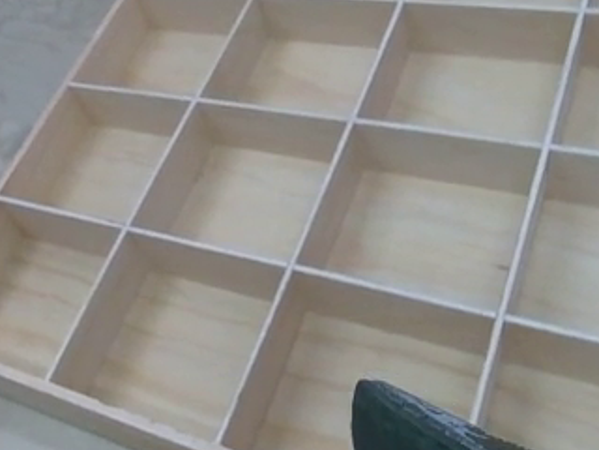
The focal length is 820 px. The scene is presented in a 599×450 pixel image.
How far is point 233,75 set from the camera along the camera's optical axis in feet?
1.948

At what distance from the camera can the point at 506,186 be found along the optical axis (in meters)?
0.521

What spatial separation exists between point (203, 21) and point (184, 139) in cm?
14.7

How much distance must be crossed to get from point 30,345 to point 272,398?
0.166 meters

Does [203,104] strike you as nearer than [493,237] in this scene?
No

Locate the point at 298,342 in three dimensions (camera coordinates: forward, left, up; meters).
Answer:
(0.486, 0.003, -0.068)

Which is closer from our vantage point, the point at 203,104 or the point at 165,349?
the point at 165,349

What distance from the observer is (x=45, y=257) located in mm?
554

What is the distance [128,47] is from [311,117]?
20.2 centimetres

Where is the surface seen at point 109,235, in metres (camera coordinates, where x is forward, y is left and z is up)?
(0.513, 0.122, -0.007)

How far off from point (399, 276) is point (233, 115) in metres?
0.153

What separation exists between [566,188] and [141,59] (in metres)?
0.336

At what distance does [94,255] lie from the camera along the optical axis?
1.791 feet

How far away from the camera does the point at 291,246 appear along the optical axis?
526mm

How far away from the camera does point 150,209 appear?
0.521m

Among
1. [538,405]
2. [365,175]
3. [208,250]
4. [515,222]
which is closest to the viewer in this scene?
[538,405]

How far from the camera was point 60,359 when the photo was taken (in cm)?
45.3

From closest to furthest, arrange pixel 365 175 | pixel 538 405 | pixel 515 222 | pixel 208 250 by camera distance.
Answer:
pixel 538 405 → pixel 208 250 → pixel 515 222 → pixel 365 175

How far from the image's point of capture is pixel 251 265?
474 mm

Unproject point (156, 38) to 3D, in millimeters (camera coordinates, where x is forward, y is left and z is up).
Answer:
(666, 119, 155)

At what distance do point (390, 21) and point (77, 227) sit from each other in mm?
261

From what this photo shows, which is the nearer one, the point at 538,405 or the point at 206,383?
the point at 538,405

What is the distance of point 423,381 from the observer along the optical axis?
46.3cm
